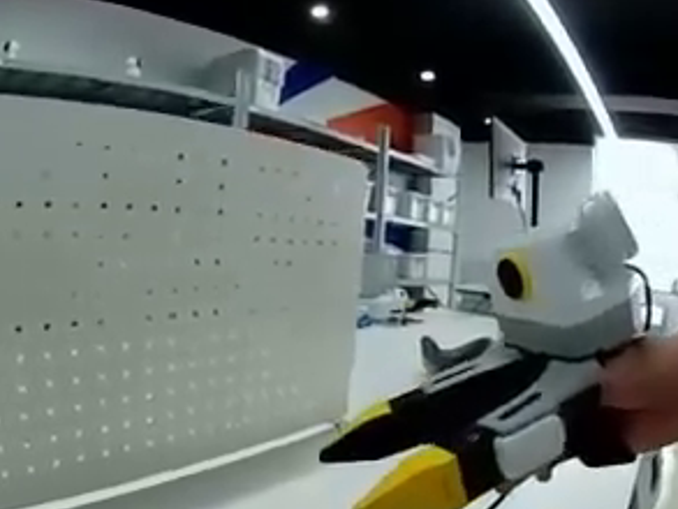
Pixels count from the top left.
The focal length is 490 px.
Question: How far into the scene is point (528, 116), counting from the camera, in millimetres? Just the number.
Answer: 5562

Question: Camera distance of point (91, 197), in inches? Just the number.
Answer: 14.9

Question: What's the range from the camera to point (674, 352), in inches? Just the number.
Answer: 8.6

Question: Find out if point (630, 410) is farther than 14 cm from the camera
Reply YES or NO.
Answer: YES

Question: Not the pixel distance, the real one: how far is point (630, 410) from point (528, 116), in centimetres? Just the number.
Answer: 605.5

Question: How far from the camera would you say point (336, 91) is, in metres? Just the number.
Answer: 4.455

